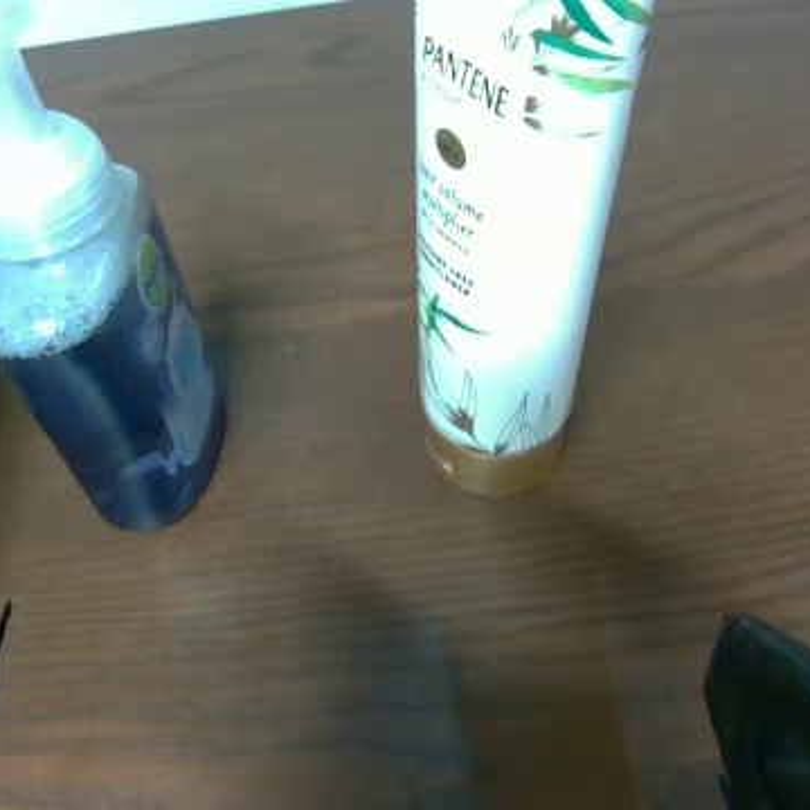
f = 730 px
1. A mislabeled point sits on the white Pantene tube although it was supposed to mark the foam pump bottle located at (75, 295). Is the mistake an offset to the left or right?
right
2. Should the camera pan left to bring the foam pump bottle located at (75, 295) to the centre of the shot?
yes
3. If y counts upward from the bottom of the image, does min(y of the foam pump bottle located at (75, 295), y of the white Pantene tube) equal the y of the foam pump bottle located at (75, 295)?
yes
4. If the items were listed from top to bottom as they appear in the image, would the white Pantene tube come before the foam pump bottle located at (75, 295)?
yes
